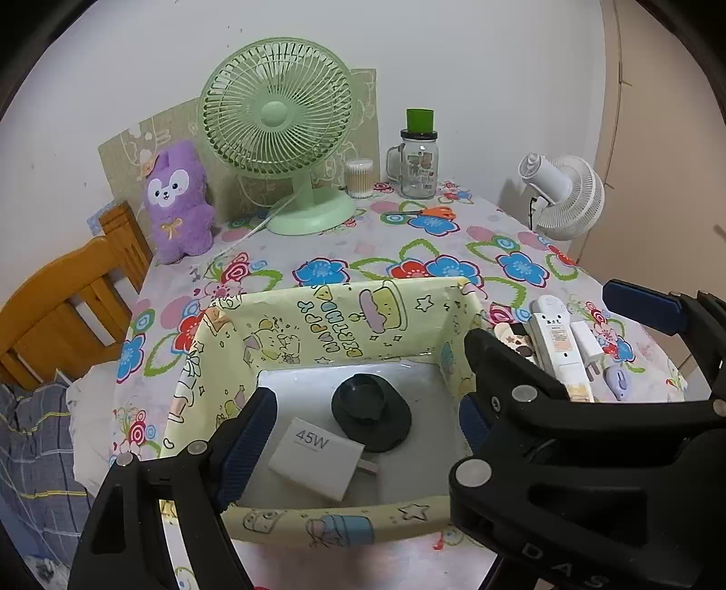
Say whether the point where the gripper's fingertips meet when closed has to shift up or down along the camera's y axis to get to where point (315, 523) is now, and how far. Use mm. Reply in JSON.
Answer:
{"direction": "down", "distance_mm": 50}

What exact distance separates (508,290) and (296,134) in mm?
337

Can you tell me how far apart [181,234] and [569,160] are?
1.014m

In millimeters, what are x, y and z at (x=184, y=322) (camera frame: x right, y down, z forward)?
(-240, 7, 315)

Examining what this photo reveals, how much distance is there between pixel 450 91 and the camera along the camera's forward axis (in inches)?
19.30

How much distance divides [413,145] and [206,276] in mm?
429

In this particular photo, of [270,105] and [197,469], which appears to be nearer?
[197,469]

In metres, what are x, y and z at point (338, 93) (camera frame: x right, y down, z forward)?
(-0.034, -0.287, 0.272)

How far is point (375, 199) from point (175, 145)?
1.375 ft

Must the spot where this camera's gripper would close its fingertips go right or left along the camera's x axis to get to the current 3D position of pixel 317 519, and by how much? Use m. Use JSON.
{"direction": "left", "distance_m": 0.020}

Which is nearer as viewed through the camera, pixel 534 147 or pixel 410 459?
pixel 410 459

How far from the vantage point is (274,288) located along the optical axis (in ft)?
1.144

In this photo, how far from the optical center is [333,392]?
231mm

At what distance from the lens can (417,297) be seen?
0.197 meters

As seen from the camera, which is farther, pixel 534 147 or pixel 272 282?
pixel 534 147

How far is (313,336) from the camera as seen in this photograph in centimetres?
21.5

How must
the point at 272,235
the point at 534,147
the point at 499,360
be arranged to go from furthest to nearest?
the point at 534,147, the point at 272,235, the point at 499,360

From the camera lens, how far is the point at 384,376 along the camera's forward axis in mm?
238

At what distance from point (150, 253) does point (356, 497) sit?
1.972 feet

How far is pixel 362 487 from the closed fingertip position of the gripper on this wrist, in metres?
0.100

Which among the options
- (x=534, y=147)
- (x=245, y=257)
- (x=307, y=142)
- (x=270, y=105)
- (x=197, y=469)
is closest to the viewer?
(x=197, y=469)

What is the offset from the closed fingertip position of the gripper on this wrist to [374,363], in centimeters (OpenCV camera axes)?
(0.8, 0.5, 11.0)

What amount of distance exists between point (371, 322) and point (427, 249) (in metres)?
0.223

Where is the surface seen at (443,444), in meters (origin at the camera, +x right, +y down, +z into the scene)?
(0.060, 0.099, 0.194)

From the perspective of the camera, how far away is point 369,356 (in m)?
0.234

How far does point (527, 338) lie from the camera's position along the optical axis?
0.257 m

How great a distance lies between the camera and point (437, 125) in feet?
1.808
